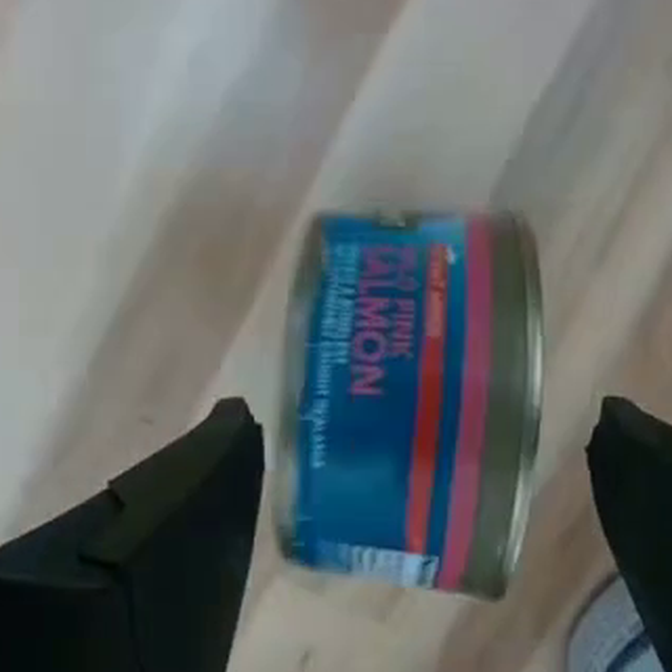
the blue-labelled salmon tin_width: 45 mm.
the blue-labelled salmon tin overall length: 69 mm.
